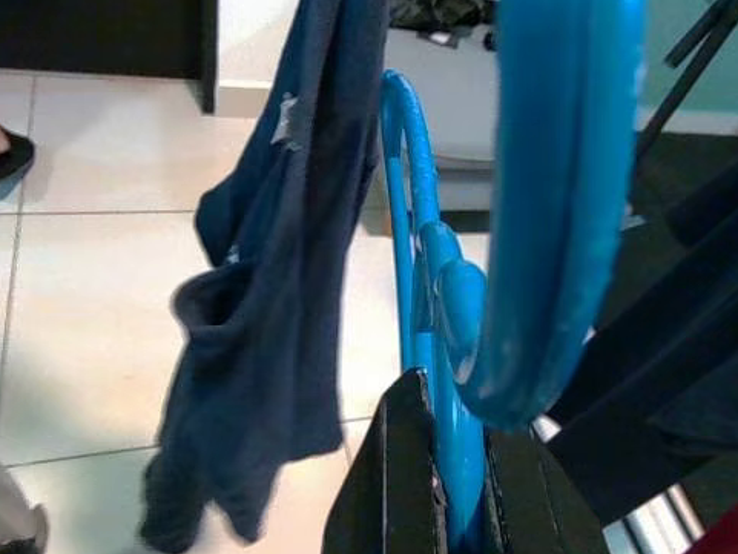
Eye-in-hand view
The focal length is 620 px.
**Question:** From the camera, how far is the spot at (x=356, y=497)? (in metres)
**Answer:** 0.074 m.

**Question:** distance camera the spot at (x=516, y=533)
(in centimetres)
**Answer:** 6.7 cm.

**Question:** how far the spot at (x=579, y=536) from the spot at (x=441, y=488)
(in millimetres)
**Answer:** 16 mm.

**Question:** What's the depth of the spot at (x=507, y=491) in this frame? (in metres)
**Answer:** 0.071 m.

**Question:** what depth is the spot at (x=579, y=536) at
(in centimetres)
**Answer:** 6.8 cm.

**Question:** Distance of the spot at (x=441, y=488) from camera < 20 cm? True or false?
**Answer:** True.

